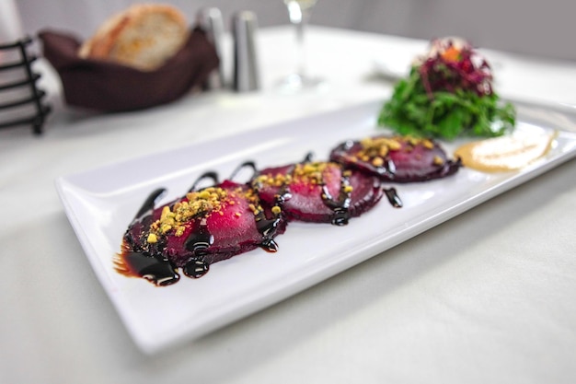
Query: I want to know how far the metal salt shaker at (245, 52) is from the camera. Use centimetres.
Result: 67.7 centimetres, roughly.
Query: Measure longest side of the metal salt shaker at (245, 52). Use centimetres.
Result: About 8.8 centimetres.
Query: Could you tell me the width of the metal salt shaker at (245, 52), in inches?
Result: It's about 1.0 inches across.
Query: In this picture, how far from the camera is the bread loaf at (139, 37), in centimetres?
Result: The bread loaf at (139, 37) sits about 62.8 centimetres away.
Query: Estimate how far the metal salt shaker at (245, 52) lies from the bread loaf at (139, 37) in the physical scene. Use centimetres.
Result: Looks like 11.5 centimetres.
